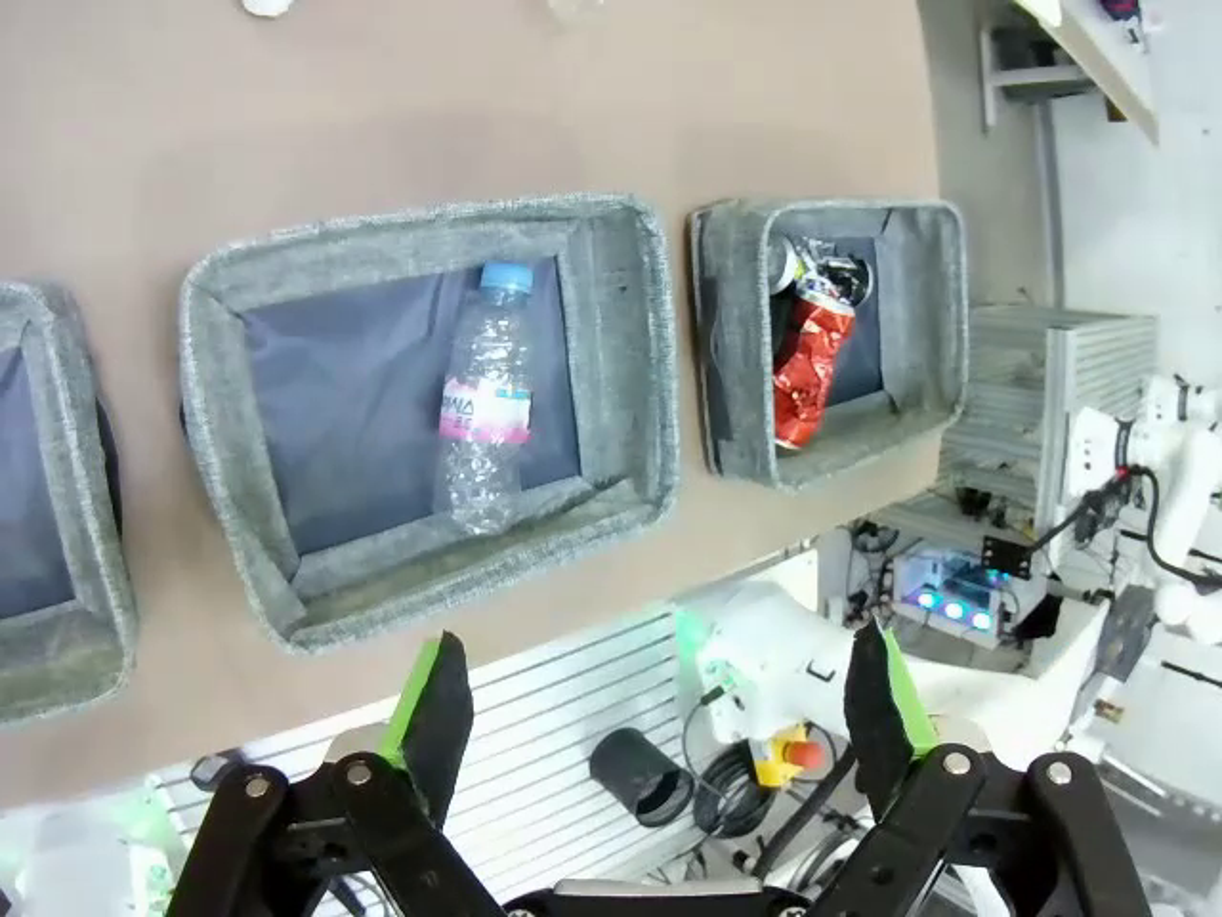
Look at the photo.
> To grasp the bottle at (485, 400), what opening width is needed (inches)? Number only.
1.8
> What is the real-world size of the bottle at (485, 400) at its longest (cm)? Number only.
15.0
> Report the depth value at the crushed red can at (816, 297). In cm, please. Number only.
43.4
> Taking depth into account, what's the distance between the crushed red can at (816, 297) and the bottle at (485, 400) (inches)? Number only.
8.8
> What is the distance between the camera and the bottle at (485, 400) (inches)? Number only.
14.6
